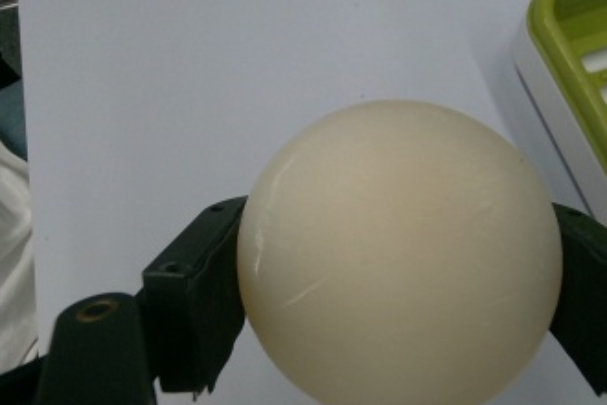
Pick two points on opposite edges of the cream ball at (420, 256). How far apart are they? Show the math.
True span ≈ 6.3 cm
Edges: (238, 256), (560, 256)
Span in the image = 560 - 238 = 322 px
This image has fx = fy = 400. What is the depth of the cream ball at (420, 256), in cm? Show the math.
Depth = focal length × true span / span in the image = 400 × 6.3 / 322 = 7.8 cm
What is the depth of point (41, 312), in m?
0.169
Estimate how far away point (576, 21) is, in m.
0.172
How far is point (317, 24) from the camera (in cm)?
20.2
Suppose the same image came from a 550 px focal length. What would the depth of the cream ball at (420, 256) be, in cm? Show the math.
Depth = focal length × true span / span in the image = 550 × 6.3 / 322 = 10.8 cm
